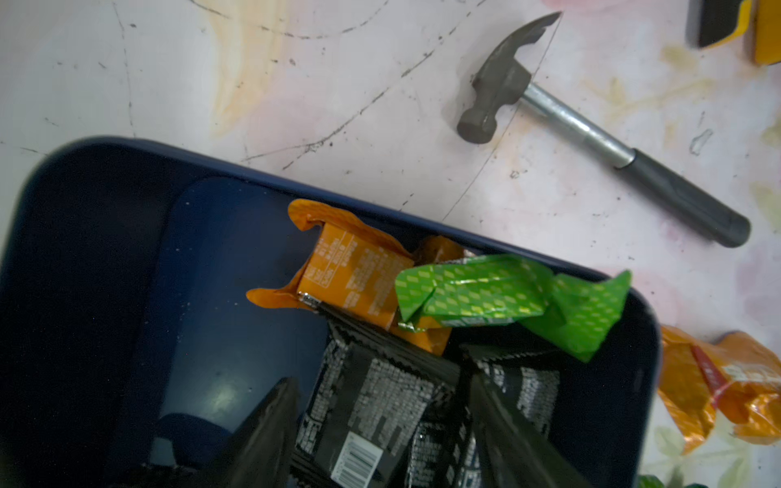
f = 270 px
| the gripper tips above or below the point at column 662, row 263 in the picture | below |
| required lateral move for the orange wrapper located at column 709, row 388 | right |
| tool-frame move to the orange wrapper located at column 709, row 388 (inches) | right 6, then down 1, then forward 1 |
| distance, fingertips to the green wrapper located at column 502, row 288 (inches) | 2 |
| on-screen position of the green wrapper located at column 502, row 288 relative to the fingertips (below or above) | above |
